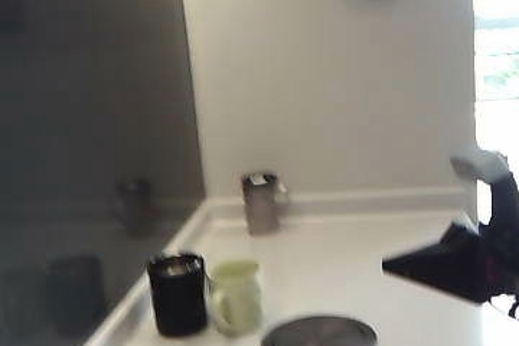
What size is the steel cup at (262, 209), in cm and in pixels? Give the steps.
True span ≈ 13.5 cm
Edge pixels: (262, 172), (262, 234)
Span in the image = 234 - 172 = 62 px
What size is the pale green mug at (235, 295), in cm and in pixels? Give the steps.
True span ≈ 11.4 cm
Edge pixels: (235, 260), (235, 336)
Span in the image = 336 - 260 = 76 px
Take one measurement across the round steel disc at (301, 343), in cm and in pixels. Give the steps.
True span ≈ 16.5 cm
Edge pixels: (261, 343), (376, 343)
Span in the image = 376 - 261 = 115 px
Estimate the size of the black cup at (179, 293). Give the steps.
True span ≈ 12.6 cm
Edge pixels: (174, 254), (186, 336)
Span in the image = sqrt((186 - 174)^2 + (336 - 254)^2) = 83 px
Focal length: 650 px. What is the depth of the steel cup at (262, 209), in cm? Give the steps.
Depth = focal length * true span / span in the image = 650 * 13.5 / 62 = 141.5 cm
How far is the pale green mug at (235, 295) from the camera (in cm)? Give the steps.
Depth = focal length * true span / span in the image = 650 * 11.4 / 76 = 97.5 cm
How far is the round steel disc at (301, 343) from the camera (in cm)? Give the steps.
Depth = focal length * true span / span in the image = 650 * 16.5 / 115 = 93.3 cm
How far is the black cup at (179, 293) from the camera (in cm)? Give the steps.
Depth = focal length * true span / span in the image = 650 * 12.6 / 83 = 98.7 cm
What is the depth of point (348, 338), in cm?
94.5
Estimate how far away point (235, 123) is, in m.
1.481
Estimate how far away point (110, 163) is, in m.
1.015
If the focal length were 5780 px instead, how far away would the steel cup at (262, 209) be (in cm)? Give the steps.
Depth = focal length * true span / span in the image = 5780 * 13.5 / 62 = 1258.5 cm
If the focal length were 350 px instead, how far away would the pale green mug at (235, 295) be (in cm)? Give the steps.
Depth = focal length * true span / span in the image = 350 * 11.4 / 76 = 52.5 cm
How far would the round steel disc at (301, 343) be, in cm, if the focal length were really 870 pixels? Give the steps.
Depth = focal length * true span / span in the image = 870 * 16.5 / 115 = 124.8 cm
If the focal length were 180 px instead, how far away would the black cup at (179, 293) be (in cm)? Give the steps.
Depth = focal length * true span / span in the image = 180 * 12.6 / 83 = 27.3 cm
